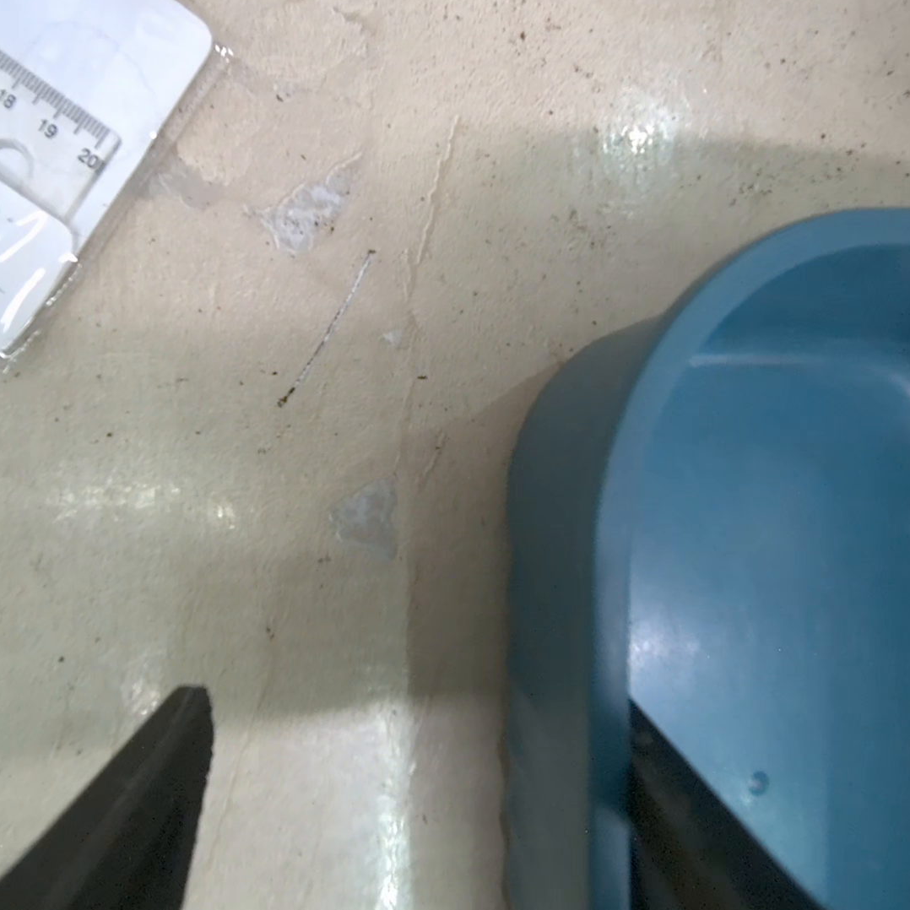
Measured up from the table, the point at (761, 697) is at 0.0 centimetres.
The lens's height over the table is 13.4 centimetres.
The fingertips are 3.9 centimetres off the table.
